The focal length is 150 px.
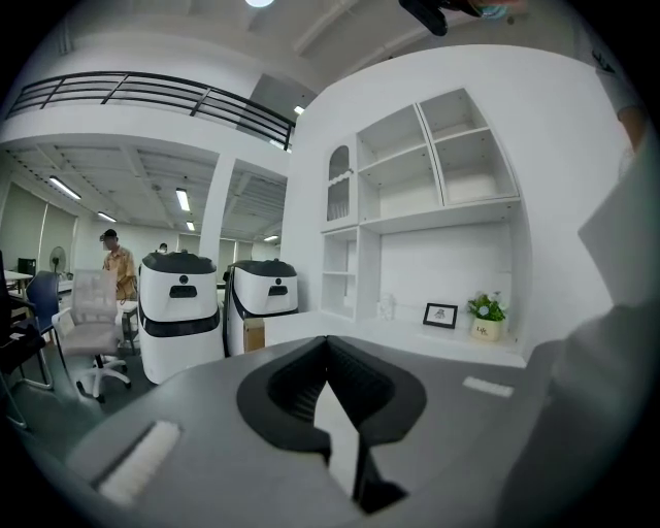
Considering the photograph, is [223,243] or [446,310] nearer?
[446,310]

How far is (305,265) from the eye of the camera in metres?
1.547

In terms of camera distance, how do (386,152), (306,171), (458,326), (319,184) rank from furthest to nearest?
(306,171) > (319,184) > (386,152) > (458,326)

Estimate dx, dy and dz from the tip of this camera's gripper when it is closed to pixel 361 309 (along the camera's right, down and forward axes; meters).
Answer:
(0.174, 0.199, 0.678)

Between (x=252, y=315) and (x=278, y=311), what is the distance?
21.2cm

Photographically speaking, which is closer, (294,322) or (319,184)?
(294,322)

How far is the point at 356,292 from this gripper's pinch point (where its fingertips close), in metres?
0.673

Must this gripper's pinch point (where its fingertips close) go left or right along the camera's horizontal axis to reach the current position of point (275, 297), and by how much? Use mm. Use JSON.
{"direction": "left", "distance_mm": 407}

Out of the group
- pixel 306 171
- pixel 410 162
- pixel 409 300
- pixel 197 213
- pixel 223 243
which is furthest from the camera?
pixel 223 243

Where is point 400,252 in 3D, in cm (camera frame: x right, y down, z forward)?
(43.4, -5.8, 86.5)

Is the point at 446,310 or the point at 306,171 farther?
the point at 306,171

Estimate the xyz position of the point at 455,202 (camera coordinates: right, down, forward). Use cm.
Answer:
(47.8, -22.1, 46.3)

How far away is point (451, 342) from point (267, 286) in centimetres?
113.2

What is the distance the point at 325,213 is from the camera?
0.979 m

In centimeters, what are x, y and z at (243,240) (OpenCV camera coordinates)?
(-347.1, -89.0, 606.2)

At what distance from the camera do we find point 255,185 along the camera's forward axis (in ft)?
8.233

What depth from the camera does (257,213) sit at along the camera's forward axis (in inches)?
152.37

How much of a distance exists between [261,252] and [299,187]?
17.106 feet

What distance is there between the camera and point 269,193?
2.852 meters

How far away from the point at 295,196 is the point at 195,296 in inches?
60.64

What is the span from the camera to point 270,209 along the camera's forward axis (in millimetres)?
3663

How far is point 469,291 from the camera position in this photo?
57.9 cm

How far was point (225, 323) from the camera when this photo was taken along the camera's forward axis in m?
1.122

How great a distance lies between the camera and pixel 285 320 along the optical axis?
0.761 metres

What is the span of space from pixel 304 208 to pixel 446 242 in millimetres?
1388

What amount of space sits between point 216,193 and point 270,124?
69.10 inches

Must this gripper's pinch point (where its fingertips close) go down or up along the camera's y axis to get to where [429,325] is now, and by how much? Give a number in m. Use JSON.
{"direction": "down", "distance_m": 0.254}
